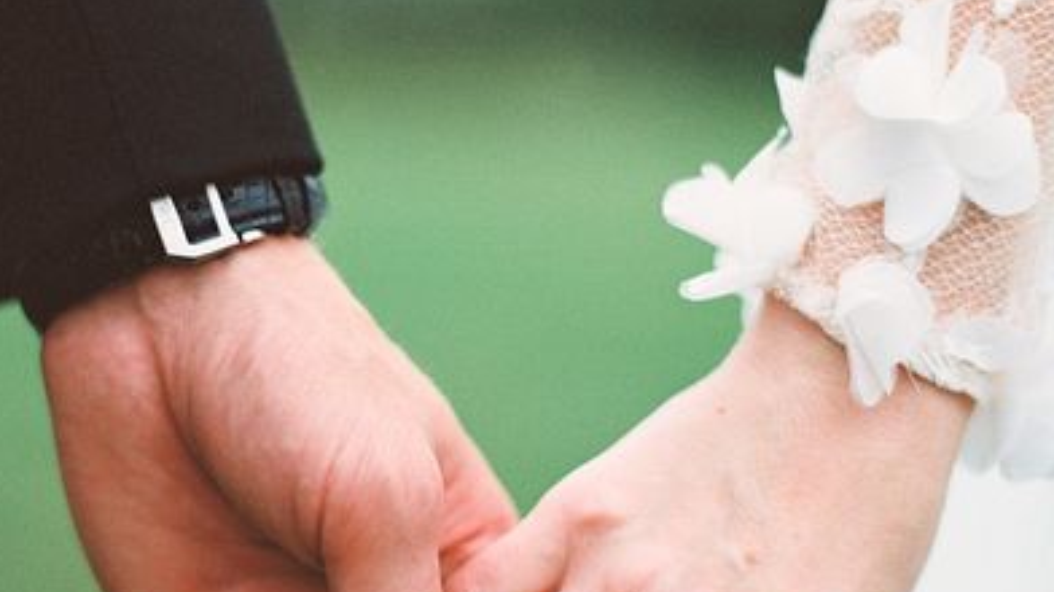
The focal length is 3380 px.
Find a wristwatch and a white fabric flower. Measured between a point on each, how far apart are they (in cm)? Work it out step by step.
Wristwatch: pixel (170, 238), depth ~ 70.1 cm
White fabric flower: pixel (931, 133), depth ~ 68.2 cm
Difference across the image ~ 15.6 cm
Depth difference = 70.1 - 68.2 = 1.9 cm
Total distance = sqrt(difference across the image**2 + depth difference**2) = sqrt(15.6**2 + 1.9**2) = 15.7 cm
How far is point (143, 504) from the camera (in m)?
0.75
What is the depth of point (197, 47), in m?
0.70
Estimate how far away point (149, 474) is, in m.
0.74
